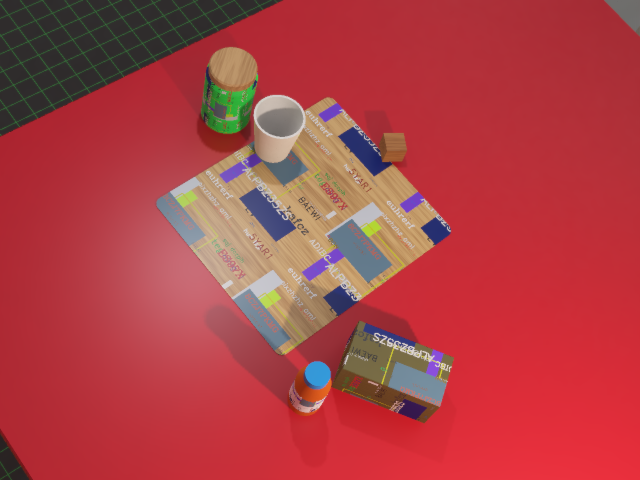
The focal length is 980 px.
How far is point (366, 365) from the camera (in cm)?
116.9
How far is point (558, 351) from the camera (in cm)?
130.4
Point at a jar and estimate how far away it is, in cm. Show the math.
Location: (229, 90)
Edges: (204, 86), (254, 94)
Size in pixels = √((254 − 204)² + (94 − 86)²) = 51 px
Physical size ≈ 6.7 cm
Depth = focal length × physical size / size in pixels = 980 × 6.7 / 51 = 128.7 cm
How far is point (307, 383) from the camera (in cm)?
112.6
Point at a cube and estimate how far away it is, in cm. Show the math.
Location: (392, 147)
Edges: (393, 133), (393, 161)
Size in pixels = 161 − 133 = 28 px
Physical size ≈ 3.9 cm
Depth = focal length × physical size / size in pixels = 980 × 3.9 / 28 = 136.5 cm
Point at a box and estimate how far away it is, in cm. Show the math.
Location: (393, 372)
Edges: (343, 353), (443, 392)
Size in pixels = √((443 − 343)² + (392 − 353)²) = 107 px
Physical size ≈ 12.8 cm
Depth = focal length × physical size / size in pixels = 980 × 12.8 / 107 = 117.2 cm
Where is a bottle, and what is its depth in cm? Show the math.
Location: (309, 388)
Edges: (294, 380), (325, 395)
Size in pixels = √((325 − 294)² + (395 − 380)²) = 34 px
Physical size ≈ 4.1 cm
Depth = focal length × physical size / size in pixels = 980 × 4.1 / 34 = 118.2 cm
